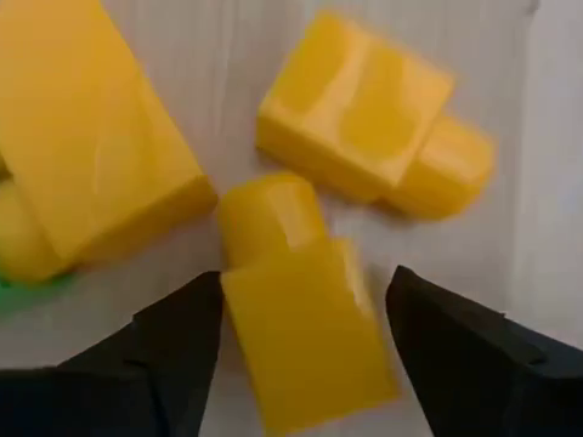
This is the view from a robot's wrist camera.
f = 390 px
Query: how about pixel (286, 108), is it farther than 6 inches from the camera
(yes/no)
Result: No
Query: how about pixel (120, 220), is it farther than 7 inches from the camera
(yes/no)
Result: No
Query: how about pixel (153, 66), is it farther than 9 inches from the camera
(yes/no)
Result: No
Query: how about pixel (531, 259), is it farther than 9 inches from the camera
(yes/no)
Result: No
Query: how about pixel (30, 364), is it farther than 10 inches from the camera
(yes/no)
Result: No
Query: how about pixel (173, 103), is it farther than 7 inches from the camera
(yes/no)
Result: No
